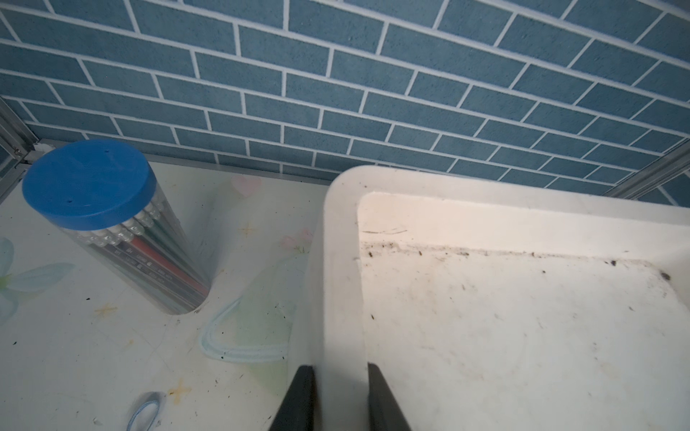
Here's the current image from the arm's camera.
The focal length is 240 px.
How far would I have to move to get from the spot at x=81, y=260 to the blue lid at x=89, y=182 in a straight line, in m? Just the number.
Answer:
0.242
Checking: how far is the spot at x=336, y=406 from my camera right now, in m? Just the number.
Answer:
0.070
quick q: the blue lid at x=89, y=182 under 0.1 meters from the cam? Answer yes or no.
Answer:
No
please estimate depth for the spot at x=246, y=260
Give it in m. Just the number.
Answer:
0.368
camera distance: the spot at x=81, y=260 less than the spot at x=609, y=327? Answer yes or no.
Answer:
No
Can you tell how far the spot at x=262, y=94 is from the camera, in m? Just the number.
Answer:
0.363
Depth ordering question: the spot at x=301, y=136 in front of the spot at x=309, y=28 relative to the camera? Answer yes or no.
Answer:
No
